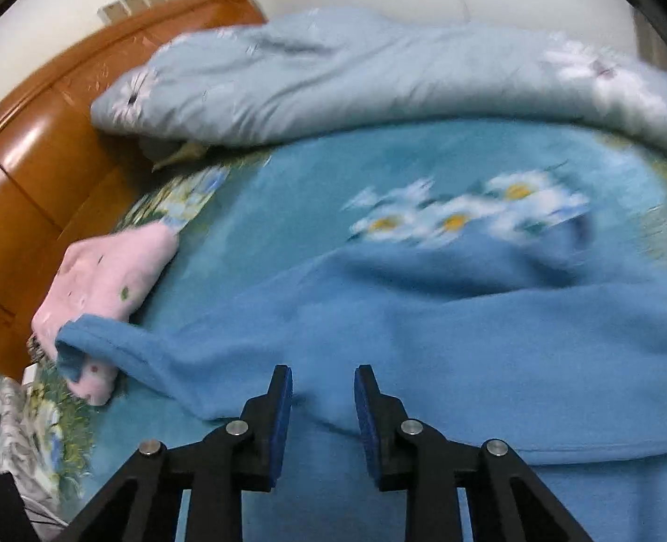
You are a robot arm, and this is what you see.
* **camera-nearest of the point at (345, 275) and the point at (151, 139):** The point at (345, 275)
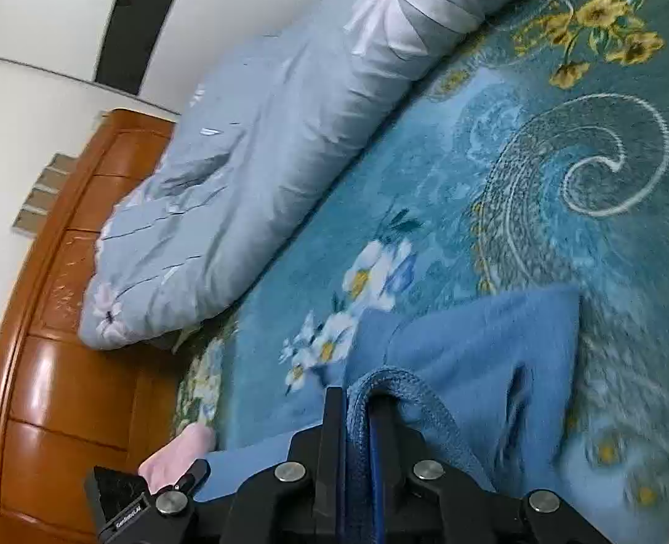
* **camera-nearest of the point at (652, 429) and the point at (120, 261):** The point at (652, 429)
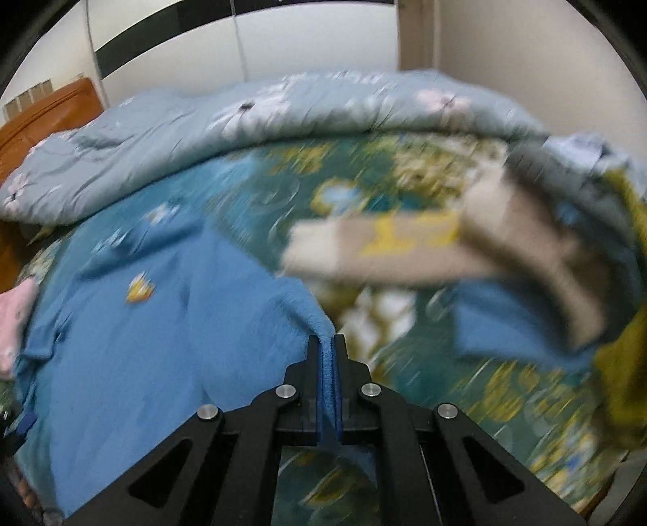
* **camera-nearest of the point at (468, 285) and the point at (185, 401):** The point at (185, 401)
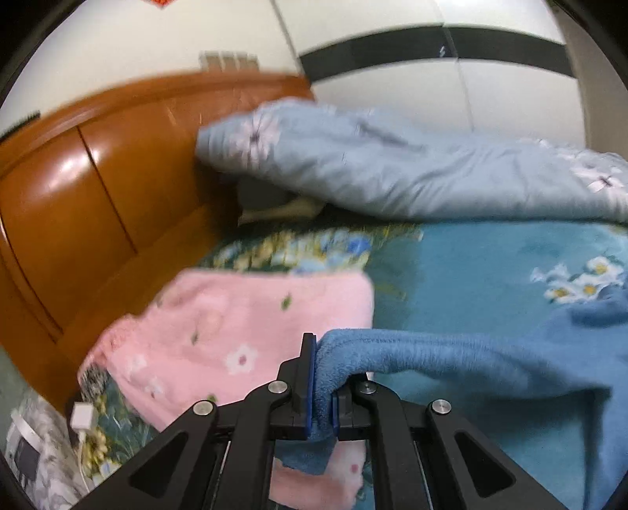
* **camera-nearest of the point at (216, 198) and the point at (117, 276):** The point at (117, 276)
